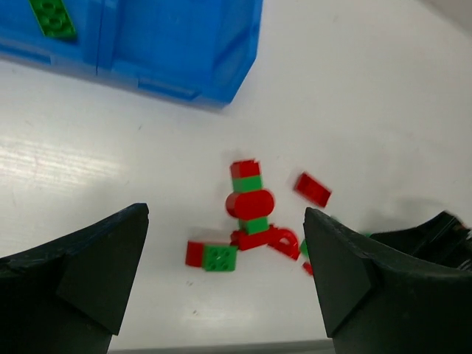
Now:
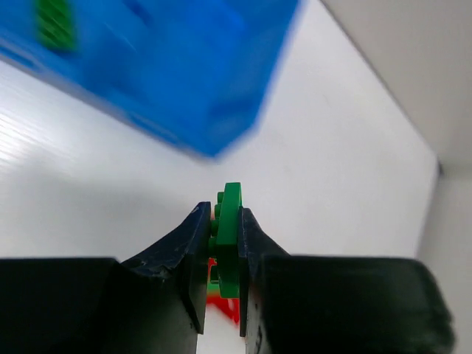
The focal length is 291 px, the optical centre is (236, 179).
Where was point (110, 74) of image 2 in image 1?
[111, 48]
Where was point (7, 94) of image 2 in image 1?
[32, 89]
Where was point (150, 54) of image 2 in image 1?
[141, 19]
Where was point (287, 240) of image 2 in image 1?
[326, 168]
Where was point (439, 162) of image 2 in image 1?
out of view
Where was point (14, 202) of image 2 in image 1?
[65, 180]
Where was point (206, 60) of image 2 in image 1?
[195, 9]
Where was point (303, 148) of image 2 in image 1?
[320, 72]
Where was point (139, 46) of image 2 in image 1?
[128, 13]
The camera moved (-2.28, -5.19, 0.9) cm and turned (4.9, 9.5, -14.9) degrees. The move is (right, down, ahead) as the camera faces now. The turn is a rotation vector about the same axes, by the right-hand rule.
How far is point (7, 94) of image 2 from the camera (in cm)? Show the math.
In image 1: (32, 89)
Lens distortion: small
Without the rotation = (32, 89) rotated by (-4.9, -9.5, 14.9) degrees = (-9, 45)
Disparity in y = 45 − 94 = -49 px
Pixels from centre = 45 − 179 = -134 px
Depth = (focal length × move down − pixels from centre × move ahead) ÷ disparity = (291 × (-5.19) − (-134) × 0.9) ÷ (-49) = (-1510.29 − (-120.6)) ÷ (-49) = -1389.69 ÷ (-49) = 28.4 cm
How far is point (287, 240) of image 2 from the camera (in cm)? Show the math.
In image 1: (326, 168)
Lens distortion: small
Without the rotation = (326, 168) rotated by (-4.9, -9.5, 14.9) degrees = (273, 209)
Disparity in y = 209 − 240 = -31 px
Pixels from centre = 209 − 179 = 30 px
Depth = (focal length × move down − pixels from centre × move ahead) ÷ disparity = (291 × (-5.19) − 30 × 0.9) ÷ (-31) = (-1510.29 − 27) ÷ (-31) = -1537.29 ÷ (-31) = 49.6 cm
